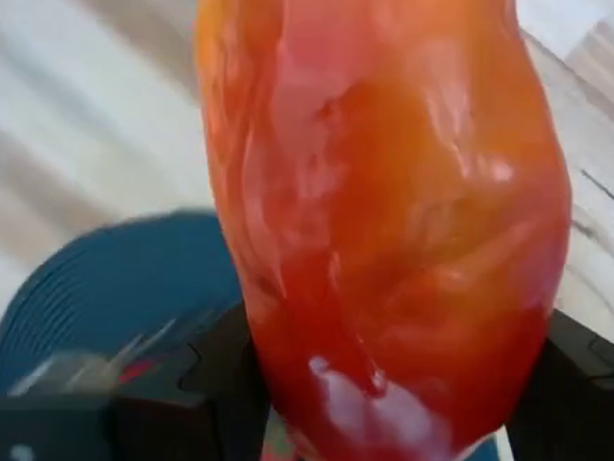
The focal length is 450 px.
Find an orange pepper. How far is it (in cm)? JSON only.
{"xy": [391, 183], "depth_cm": 6.1}
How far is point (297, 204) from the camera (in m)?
0.07
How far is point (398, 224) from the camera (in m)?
0.06
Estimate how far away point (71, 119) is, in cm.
27.2
